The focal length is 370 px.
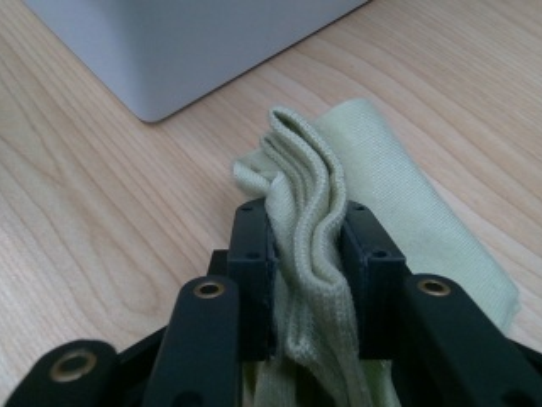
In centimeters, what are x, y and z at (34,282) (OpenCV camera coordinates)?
(-6.6, 2.2, 10.3)

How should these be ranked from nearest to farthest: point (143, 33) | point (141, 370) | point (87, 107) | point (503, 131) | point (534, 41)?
point (141, 370) < point (143, 33) < point (87, 107) < point (503, 131) < point (534, 41)

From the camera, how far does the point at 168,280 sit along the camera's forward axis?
10.7cm

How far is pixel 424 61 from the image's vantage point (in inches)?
6.49

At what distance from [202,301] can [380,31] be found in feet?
0.518

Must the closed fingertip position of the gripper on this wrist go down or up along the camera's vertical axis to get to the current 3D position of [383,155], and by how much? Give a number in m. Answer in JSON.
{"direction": "up", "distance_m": 0.021}

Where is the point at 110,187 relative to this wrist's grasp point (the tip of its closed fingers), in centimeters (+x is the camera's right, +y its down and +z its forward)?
(-6.0, -1.2, 0.6)

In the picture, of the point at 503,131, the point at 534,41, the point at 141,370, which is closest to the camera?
the point at 141,370

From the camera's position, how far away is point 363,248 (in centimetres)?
7.3

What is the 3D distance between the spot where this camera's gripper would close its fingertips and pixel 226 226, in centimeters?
2.3

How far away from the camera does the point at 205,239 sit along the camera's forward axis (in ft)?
0.376

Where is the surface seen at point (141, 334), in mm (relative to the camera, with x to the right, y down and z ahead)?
(-35, 36, 100)

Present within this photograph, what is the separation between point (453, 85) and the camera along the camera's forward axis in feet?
0.525

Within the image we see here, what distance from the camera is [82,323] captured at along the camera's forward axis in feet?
0.327

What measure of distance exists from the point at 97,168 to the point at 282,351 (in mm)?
85

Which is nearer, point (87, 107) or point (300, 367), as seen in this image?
point (300, 367)

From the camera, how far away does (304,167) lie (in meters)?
0.097

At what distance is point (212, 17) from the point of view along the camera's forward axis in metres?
0.114

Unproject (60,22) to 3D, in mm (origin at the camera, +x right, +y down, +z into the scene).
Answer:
(-75, -64, 130)

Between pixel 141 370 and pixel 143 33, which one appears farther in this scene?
pixel 143 33

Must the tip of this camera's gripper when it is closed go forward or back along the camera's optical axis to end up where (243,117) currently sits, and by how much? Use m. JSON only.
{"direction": "forward", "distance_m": 0.025}

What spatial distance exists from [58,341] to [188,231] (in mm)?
45

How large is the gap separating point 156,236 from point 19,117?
0.218ft

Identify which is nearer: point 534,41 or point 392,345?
point 392,345

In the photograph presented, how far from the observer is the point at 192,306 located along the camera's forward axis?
0.200 feet

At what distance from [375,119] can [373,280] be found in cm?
6.2

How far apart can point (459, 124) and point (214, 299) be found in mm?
132
